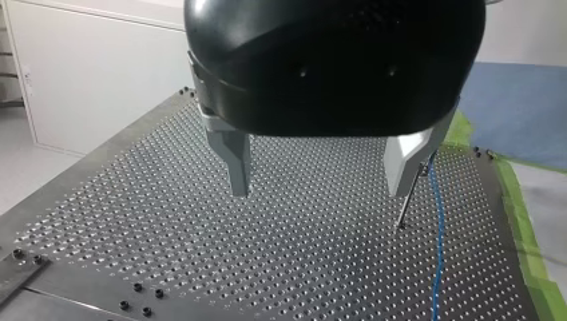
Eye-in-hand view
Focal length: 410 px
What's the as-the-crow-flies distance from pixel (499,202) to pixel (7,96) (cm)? 240.0 cm
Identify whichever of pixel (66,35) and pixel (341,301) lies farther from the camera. pixel (66,35)
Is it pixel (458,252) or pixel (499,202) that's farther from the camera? pixel (499,202)
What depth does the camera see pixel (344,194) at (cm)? 77.0 cm
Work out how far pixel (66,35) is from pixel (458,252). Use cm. 169.2 cm
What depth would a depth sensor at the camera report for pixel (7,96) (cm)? 217.3 cm
